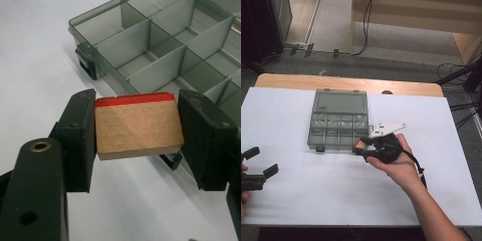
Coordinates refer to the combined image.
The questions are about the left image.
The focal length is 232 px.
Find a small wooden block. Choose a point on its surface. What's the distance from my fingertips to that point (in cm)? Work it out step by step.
Where the fingertips would meet: pixel (138, 127), depth ≈ 11.2 cm
Small wooden block: pixel (137, 130), depth ≈ 9.4 cm
Ahead = object depth - fingertip depth = 9.4 - 11.2 = -1.8 cm
Right of the fingertips ≈ -0.2 cm
Down from the fingertips ≈ 0.1 cm
Straight-line distance = √(ahead² + right² + down²) = √((-1.8)² + (-0.2)² + 0.1²) = 1.8 cm
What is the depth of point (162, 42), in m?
0.22
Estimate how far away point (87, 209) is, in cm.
17.2
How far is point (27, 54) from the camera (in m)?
0.27
